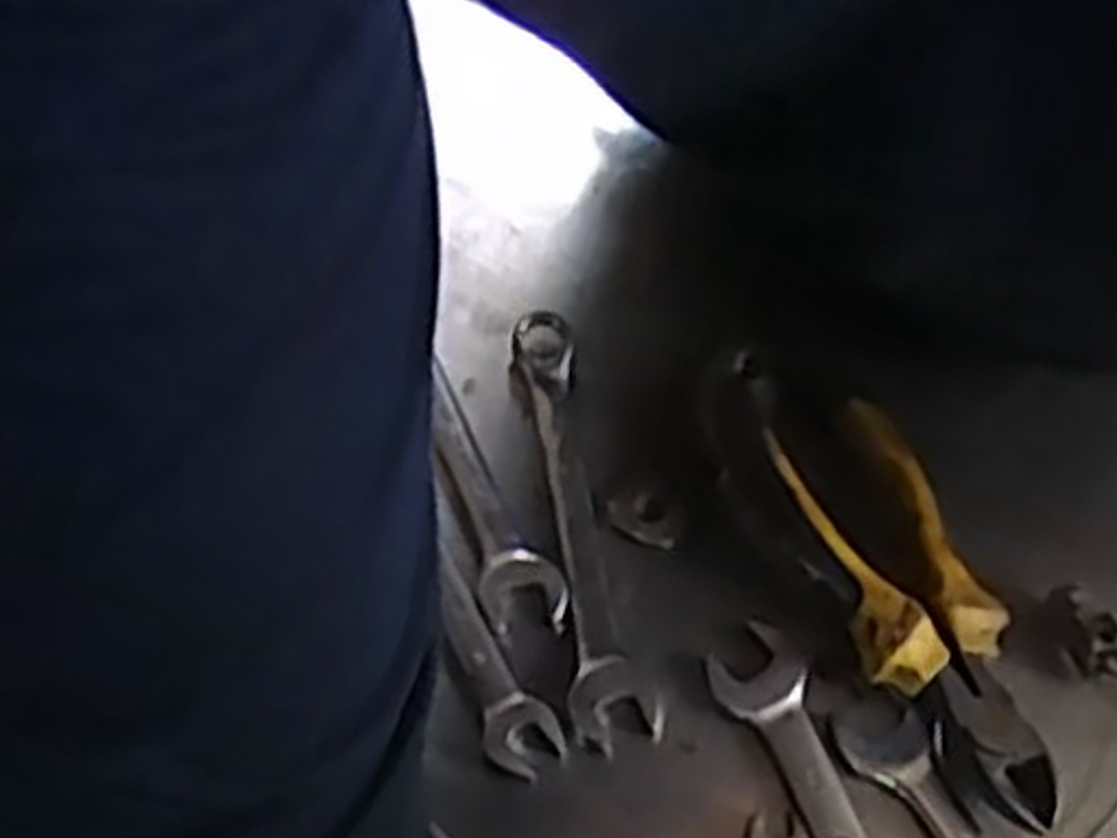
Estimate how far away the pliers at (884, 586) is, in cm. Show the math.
Opposite edges: (749, 355), (1049, 830)
Actual size parallel to the image plane: about 16.5 cm
Size in pixels = sqrt((1049 - 749)^2 + (830 - 355)^2) = 562 px
Focal length: about 1510 px
Distance = focal length * actual size / size in pixels = 1510 * 16.5 / 562 = 44.3 cm
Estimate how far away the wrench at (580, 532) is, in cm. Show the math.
Opposite edges: (512, 330), (613, 745)
Actual size parallel to the image plane: about 13.0 cm
Size in pixels = sqrt((613 - 512)^2 + (745 - 330)^2) = 427 px
Distance = focal length * actual size / size in pixels = 1510 * 13.0 / 427 = 46.0 cm
